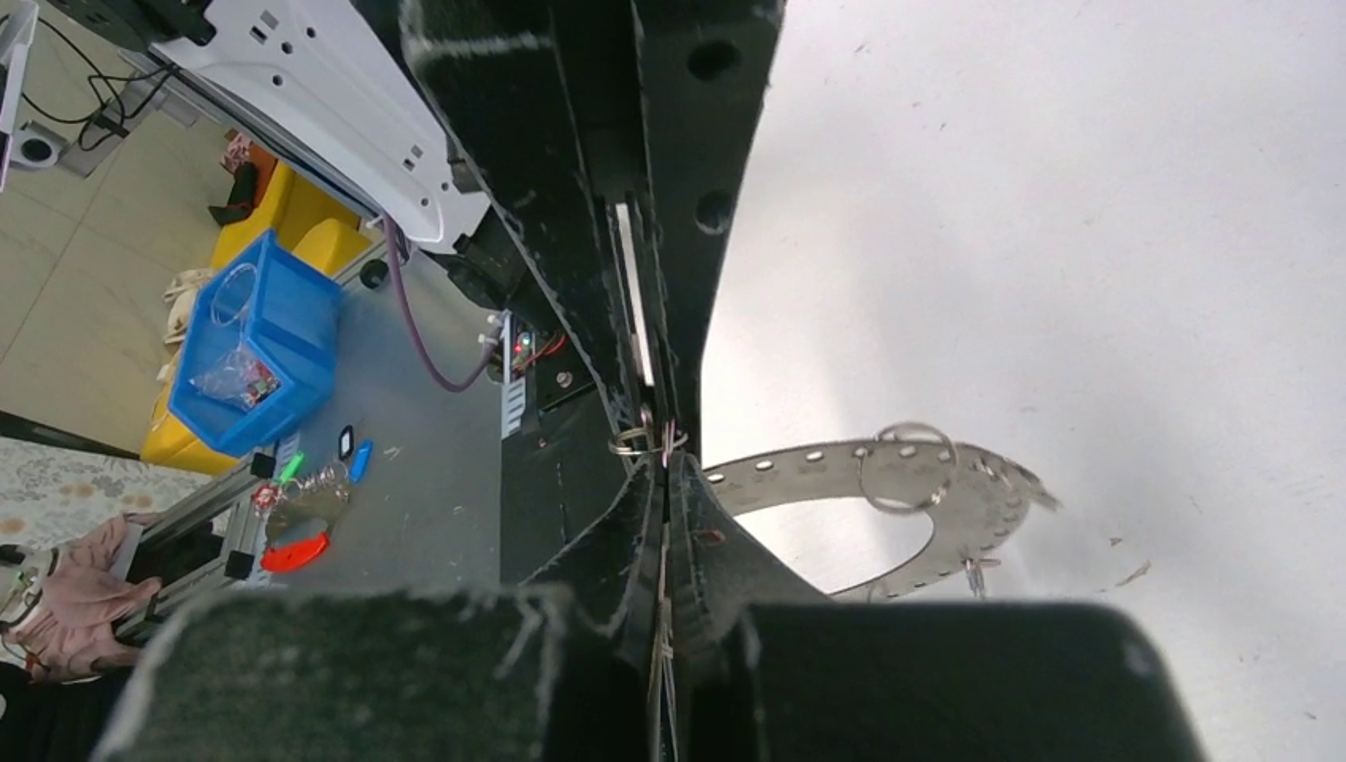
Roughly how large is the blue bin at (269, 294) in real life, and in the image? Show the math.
Real size ≈ 24.5 cm
Opposite edges: (184, 424), (329, 279)
Size in the image = √((329 − 184)² + (424 − 279)²) = 205 px
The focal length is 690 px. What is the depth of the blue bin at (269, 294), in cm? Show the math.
Distance = focal length × real size ÷ size in the image = 690 × 24.5 ÷ 205 = 82.5 cm
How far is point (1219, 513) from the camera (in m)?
0.297
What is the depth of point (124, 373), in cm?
240.1
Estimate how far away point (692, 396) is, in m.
0.161
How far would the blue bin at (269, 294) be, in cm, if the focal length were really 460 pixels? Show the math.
Distance = focal length × real size ÷ size in the image = 460 × 24.5 ÷ 205 = 55.0 cm
